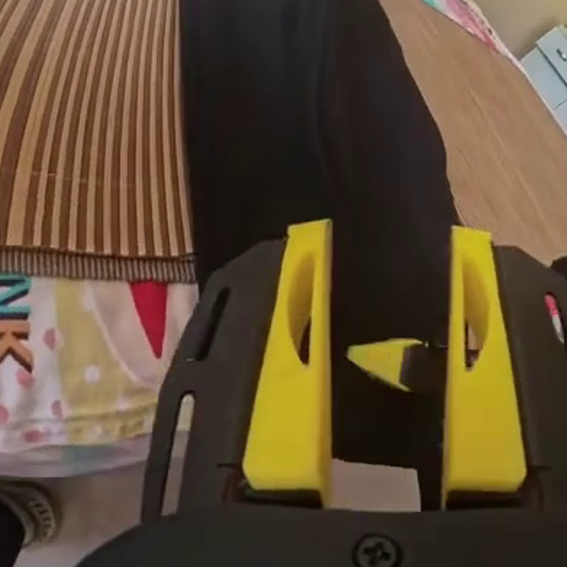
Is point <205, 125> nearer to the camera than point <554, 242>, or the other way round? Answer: Point <205, 125>.
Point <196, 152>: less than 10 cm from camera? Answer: No.
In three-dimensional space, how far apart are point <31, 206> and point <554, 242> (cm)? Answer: 90.4 cm.
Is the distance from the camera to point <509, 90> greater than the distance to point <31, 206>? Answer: Yes.
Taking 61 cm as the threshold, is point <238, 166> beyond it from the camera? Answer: No.
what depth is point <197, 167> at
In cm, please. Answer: 34.0 cm.
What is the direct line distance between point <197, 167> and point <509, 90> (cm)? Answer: 135.2 cm.
